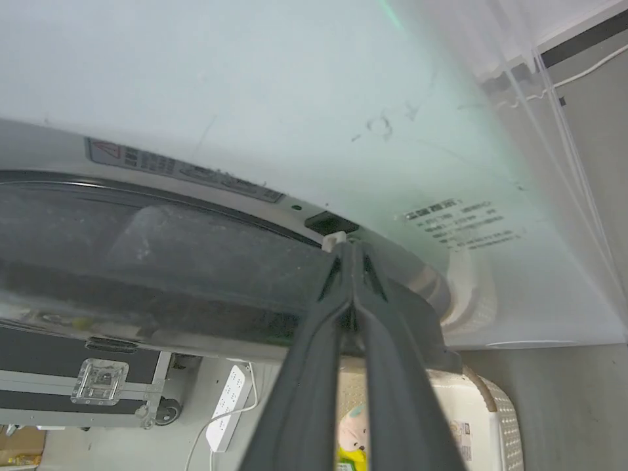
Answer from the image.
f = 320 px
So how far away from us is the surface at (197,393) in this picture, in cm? 117.7 cm
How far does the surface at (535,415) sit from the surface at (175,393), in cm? 121.7 cm
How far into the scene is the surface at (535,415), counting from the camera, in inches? 17.1 in
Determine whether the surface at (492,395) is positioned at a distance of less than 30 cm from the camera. No
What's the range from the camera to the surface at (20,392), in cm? 82.7 cm
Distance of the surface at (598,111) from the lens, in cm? 49.9 cm
